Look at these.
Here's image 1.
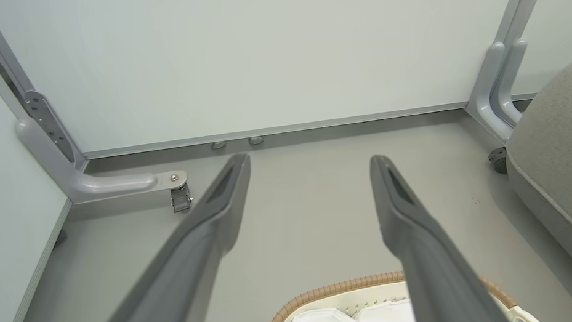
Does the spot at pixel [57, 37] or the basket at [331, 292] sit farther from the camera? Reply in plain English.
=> From the camera's viewpoint, the farther of the spot at pixel [57, 37] and the basket at [331, 292] is the spot at pixel [57, 37].
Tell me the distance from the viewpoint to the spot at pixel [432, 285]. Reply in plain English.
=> The picture puts the spot at pixel [432, 285] at a depth of 6.5cm.
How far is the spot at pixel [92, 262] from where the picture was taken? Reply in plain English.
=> The z-distance from the camera to the spot at pixel [92, 262] is 56.5cm.
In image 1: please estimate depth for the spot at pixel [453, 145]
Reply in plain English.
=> The spot at pixel [453, 145] has a depth from the camera of 73.6cm.
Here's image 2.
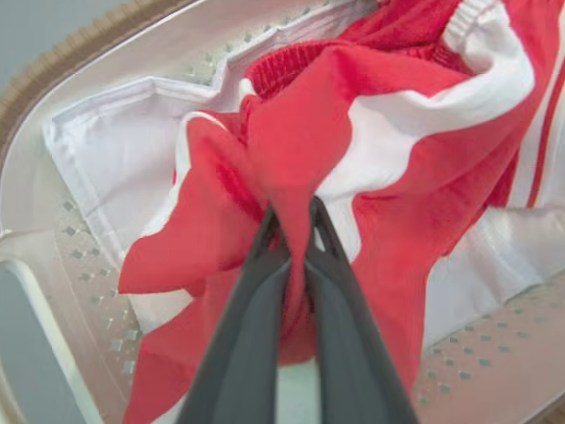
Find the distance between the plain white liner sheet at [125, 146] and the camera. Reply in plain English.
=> The plain white liner sheet at [125, 146] is at a depth of 18.5cm.
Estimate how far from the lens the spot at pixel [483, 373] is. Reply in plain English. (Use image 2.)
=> The spot at pixel [483, 373] has a depth from the camera of 18.2cm.
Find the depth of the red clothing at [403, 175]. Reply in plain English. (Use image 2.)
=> The red clothing at [403, 175] appears at a camera distance of 12.3cm.
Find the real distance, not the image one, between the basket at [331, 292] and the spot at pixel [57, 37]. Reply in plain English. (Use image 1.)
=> The segment joining the basket at [331, 292] and the spot at pixel [57, 37] has a length of 58.2cm.
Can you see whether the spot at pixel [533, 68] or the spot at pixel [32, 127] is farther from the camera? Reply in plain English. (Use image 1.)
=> Between the spot at pixel [533, 68] and the spot at pixel [32, 127], the object deeper in the scene is the spot at pixel [533, 68].
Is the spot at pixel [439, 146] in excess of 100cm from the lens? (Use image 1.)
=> no
